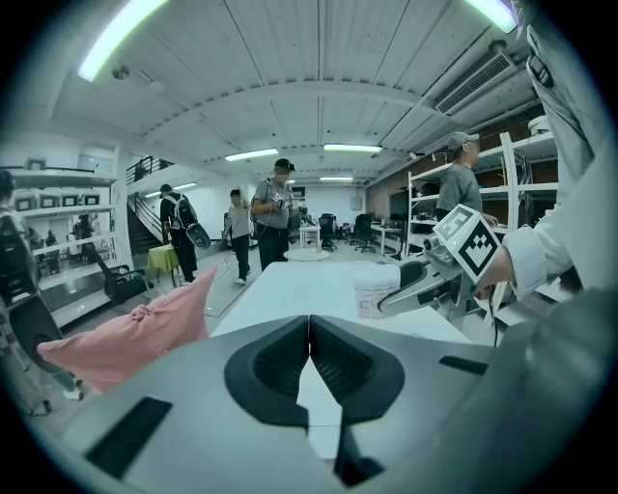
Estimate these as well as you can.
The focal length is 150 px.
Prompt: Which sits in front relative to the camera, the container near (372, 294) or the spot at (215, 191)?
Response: container near (372, 294)

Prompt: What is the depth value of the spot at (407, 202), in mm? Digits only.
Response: 3247

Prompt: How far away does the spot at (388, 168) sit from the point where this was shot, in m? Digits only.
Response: 4.562

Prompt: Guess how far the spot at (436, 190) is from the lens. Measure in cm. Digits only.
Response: 228.6

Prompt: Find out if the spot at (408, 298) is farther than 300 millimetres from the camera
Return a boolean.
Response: false

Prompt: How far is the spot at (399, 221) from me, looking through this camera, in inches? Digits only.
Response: 150.8

